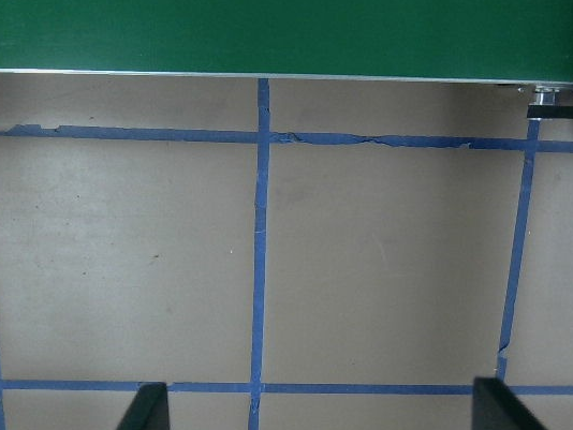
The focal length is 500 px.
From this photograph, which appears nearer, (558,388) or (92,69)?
(92,69)

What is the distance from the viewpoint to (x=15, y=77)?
0.416m

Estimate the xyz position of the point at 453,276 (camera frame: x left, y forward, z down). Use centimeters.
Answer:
(-15.7, 47.2, 5.8)

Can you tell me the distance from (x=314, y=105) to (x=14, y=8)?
237mm

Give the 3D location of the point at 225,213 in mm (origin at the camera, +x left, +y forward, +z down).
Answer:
(55, 450, -1)

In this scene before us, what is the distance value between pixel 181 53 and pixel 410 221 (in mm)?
248

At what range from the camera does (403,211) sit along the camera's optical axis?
0.457 metres

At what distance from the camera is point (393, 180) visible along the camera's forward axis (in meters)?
0.450

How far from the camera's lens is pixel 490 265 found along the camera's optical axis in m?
0.472

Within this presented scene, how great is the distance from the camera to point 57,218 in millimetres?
444

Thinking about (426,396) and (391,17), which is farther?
(426,396)

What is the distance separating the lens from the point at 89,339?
470 millimetres

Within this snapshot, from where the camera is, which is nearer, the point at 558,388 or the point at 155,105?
the point at 155,105

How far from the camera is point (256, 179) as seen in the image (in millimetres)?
445

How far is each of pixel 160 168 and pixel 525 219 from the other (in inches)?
13.21

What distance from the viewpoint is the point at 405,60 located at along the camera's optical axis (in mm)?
353

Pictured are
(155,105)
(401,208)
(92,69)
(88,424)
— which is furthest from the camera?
(88,424)

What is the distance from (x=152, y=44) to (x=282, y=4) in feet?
0.310

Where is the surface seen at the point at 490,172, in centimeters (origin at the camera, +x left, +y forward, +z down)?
(-18.4, 45.3, -3.9)

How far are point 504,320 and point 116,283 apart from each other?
370 mm

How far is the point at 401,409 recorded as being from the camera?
1.640 ft

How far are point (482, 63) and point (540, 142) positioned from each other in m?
0.135

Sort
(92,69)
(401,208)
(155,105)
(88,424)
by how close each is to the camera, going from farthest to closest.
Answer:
(88,424), (401,208), (155,105), (92,69)
